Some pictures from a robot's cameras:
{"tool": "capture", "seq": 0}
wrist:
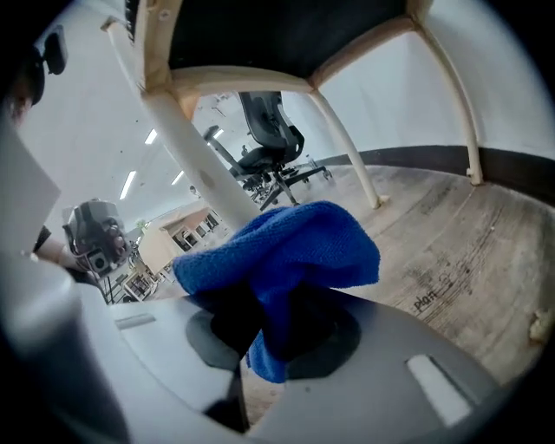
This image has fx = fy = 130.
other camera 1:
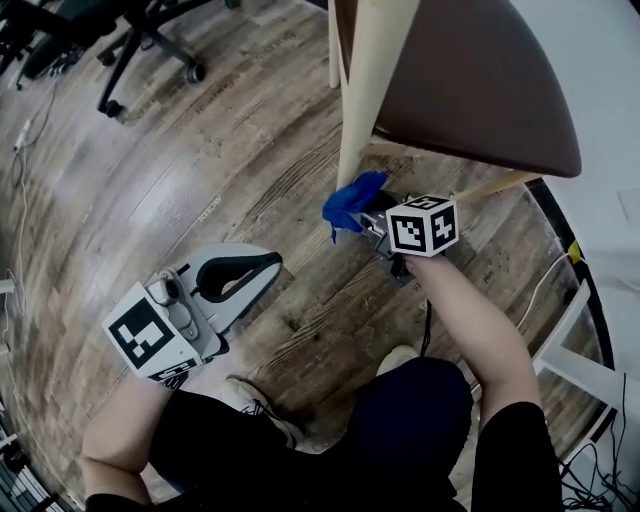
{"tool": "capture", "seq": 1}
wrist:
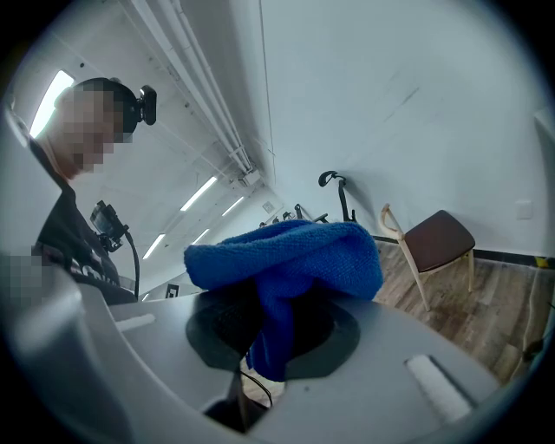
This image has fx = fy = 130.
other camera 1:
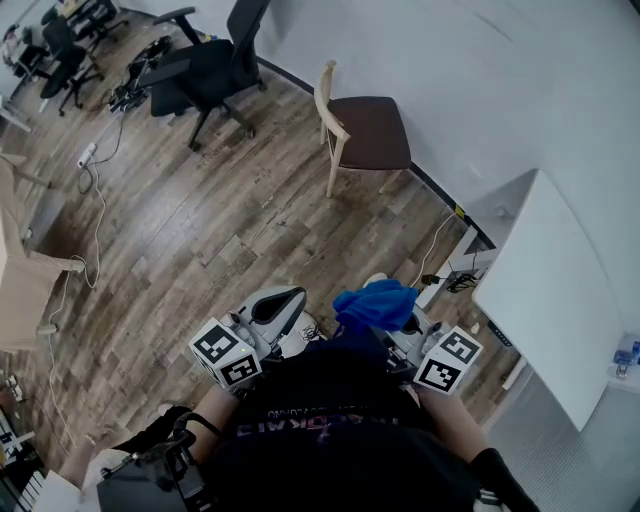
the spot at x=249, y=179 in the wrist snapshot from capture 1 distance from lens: 162.6 inches
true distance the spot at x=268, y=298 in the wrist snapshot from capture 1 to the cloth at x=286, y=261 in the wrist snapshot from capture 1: 1.2 inches
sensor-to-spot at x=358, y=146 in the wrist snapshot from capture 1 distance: 32.9 inches
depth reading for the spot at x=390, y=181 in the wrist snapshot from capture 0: 15.0 inches
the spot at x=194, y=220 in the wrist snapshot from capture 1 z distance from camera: 170.9 inches
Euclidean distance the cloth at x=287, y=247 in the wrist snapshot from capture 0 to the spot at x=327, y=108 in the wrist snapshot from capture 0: 14.0 inches
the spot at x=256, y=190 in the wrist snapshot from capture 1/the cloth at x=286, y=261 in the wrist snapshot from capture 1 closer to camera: the cloth at x=286, y=261 in the wrist snapshot from capture 1
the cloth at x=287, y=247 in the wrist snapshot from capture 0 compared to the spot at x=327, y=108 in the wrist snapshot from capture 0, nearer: the cloth at x=287, y=247 in the wrist snapshot from capture 0
